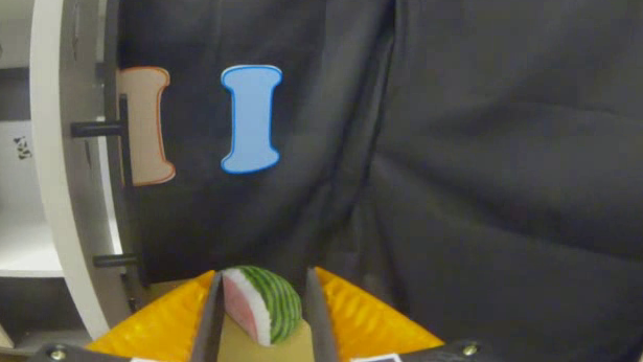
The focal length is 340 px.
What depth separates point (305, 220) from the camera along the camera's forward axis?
0.900m

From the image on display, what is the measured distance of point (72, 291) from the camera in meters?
0.130

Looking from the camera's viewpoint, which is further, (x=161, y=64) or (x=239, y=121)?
(x=239, y=121)

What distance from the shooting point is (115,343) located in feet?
0.271

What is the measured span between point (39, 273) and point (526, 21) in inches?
39.05

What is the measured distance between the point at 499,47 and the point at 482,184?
0.324 m

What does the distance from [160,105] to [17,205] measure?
38.9 cm

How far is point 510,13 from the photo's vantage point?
0.549 meters

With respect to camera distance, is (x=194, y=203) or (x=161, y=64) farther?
(x=194, y=203)

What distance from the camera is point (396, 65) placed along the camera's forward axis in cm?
82.0

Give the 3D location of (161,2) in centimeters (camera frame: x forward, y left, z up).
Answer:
(53.9, 32.1, 41.4)

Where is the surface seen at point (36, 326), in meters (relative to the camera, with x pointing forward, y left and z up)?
(0.409, 0.514, -0.356)

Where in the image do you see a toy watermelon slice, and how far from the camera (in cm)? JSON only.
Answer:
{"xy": [276, 303], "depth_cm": 61.5}

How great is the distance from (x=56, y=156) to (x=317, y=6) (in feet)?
2.544

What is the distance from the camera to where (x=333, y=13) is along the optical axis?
74.0cm

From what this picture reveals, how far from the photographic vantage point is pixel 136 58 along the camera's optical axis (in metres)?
0.554

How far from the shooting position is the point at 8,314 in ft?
1.231

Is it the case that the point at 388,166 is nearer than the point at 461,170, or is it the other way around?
the point at 461,170
